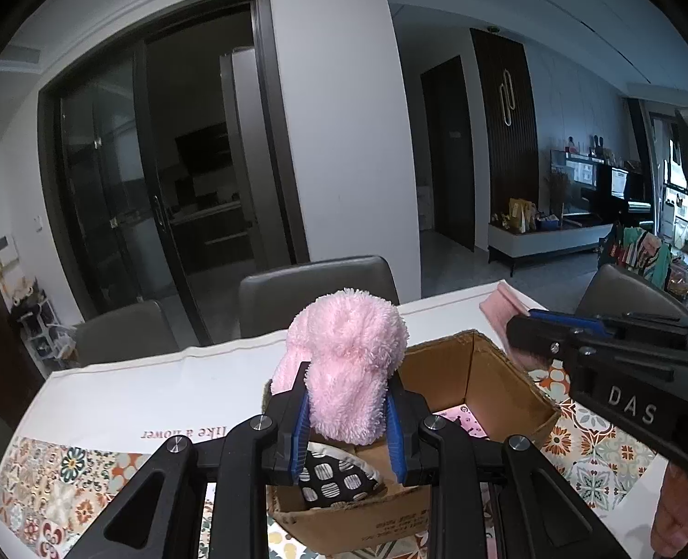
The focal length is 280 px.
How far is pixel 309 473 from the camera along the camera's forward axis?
23.6cm

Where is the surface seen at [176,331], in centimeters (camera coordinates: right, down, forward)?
(-107.3, 31.5, 155.6)

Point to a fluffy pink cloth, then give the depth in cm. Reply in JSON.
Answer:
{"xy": [348, 367], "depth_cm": 8.2}

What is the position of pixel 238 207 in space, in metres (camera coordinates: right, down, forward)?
(-1.202, -0.839, 3.020)

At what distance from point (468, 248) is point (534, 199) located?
0.928 meters

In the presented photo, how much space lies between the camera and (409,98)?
9.679 feet

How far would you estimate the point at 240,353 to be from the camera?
1.809 feet

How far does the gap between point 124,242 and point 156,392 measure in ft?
4.193

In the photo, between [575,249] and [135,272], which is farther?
[575,249]

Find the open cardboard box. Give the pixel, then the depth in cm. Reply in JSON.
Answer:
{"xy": [498, 381], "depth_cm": 24.6}

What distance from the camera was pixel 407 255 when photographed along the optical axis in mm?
1502

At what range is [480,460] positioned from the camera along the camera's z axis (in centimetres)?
5.8

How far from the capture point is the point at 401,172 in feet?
4.326

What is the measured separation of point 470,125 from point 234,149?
7.017 ft

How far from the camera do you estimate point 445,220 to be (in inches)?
128.86

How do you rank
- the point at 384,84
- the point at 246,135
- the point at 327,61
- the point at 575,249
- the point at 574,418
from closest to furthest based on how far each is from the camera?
the point at 574,418, the point at 327,61, the point at 384,84, the point at 246,135, the point at 575,249

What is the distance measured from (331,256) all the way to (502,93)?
7.012 ft

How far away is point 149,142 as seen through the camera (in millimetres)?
1082

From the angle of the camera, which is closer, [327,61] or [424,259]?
[327,61]
